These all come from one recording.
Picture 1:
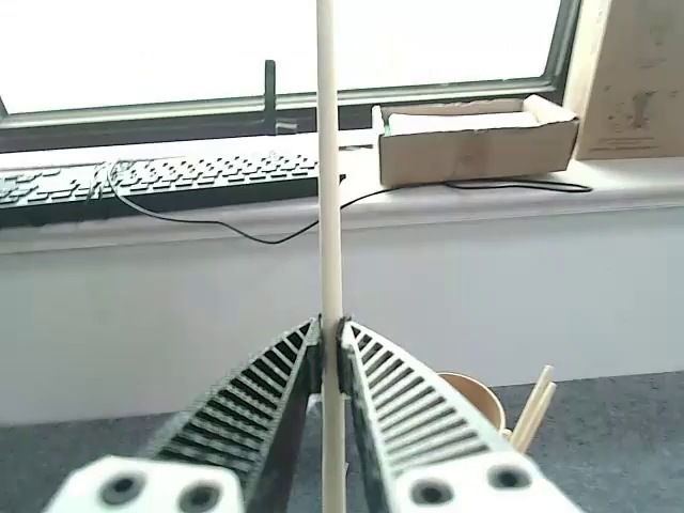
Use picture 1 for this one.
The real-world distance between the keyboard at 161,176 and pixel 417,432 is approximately 0.430 metres.
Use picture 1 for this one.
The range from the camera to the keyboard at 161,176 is 0.460 metres.
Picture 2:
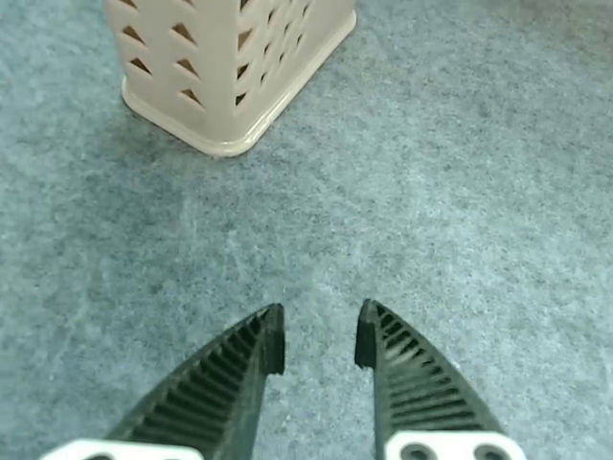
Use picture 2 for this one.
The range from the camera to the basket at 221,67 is 0.163 metres.
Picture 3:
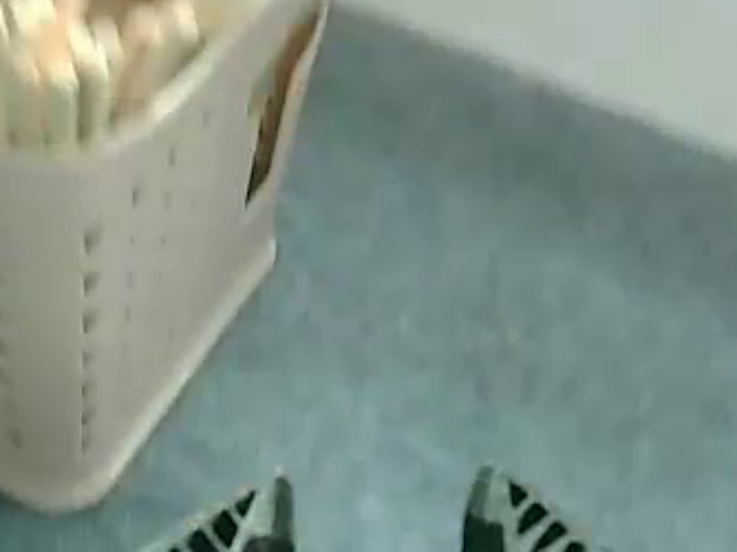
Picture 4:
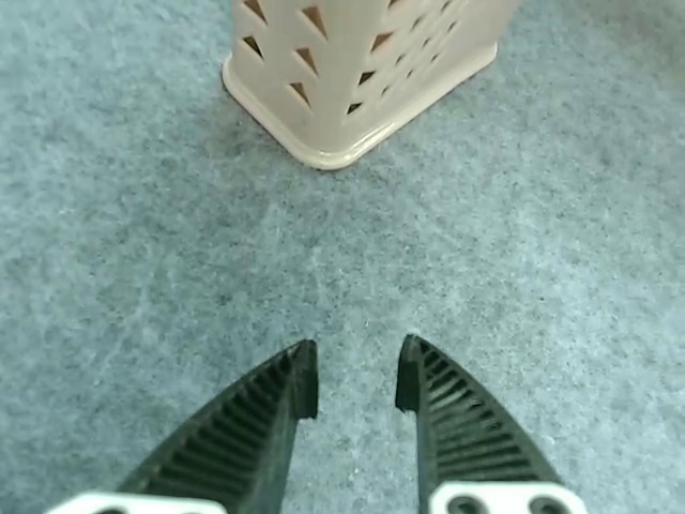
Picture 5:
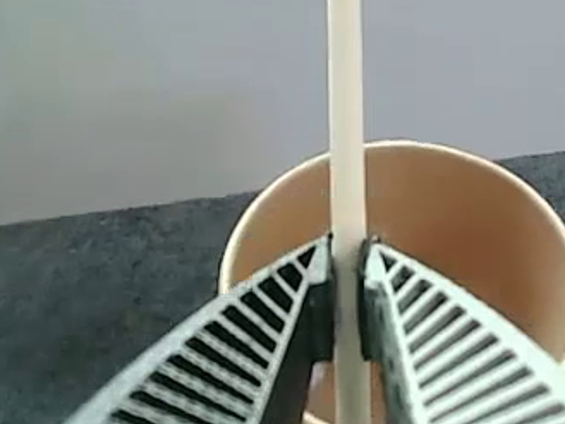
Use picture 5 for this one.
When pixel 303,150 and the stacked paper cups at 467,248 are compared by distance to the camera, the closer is the stacked paper cups at 467,248.
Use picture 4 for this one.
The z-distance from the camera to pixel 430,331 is 0.182 metres.
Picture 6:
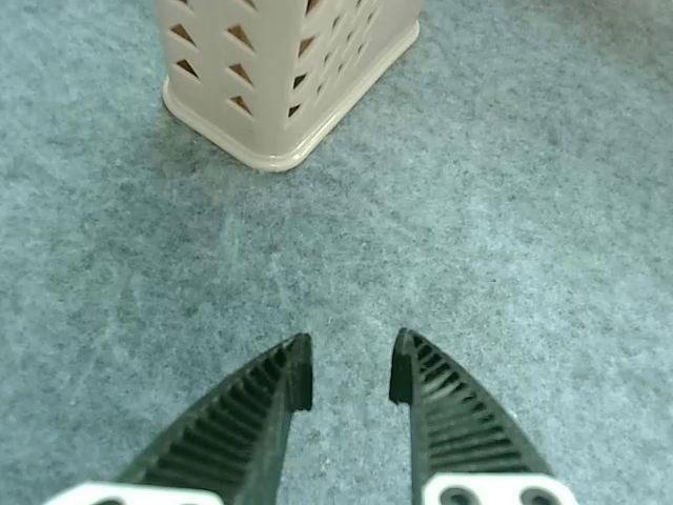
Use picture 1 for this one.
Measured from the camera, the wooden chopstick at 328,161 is 0.131 metres away.
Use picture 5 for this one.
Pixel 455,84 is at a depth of 0.389 metres.
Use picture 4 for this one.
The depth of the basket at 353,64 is 0.159 metres.
